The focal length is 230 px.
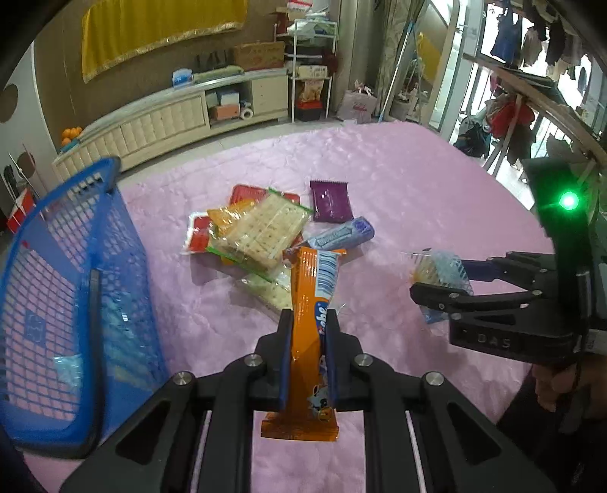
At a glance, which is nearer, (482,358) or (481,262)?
(481,262)

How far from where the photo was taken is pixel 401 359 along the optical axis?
0.18 metres

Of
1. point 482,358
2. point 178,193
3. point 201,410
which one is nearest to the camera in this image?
point 201,410

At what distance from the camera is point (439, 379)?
0.06 m

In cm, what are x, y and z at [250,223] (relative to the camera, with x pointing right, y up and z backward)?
(-5.8, 3.2, -23.5)

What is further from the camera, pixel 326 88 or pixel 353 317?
pixel 326 88

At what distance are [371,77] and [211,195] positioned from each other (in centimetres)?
182.9

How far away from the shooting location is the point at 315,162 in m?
0.38

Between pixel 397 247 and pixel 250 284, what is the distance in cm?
17.6

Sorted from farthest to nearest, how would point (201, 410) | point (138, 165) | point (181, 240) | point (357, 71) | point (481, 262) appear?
point (357, 71) > point (138, 165) > point (181, 240) > point (481, 262) > point (201, 410)

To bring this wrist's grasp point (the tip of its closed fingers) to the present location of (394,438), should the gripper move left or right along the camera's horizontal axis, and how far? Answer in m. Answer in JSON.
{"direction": "right", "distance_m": 0.022}

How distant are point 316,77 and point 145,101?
1108mm

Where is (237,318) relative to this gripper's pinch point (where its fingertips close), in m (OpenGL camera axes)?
(-0.066, -0.026, -0.077)

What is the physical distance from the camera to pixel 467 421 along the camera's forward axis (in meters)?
0.04

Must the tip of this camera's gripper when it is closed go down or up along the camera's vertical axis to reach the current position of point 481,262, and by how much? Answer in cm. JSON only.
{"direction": "up", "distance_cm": 2.8}

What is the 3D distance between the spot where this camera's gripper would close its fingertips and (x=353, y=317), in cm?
9.8

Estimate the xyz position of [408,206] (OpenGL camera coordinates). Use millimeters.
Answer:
(147, 68, -309)

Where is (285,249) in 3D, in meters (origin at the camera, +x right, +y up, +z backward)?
(-0.022, 0.004, -0.231)

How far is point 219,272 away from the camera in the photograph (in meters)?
0.24

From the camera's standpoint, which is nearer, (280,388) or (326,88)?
(280,388)

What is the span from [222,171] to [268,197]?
14.1 cm

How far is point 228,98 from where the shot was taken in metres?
1.16

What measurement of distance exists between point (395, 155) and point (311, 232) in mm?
272

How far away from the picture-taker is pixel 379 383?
0.210 ft

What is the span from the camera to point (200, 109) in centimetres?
110.3

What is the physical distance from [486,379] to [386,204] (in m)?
0.26

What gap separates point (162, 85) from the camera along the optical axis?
3.419ft
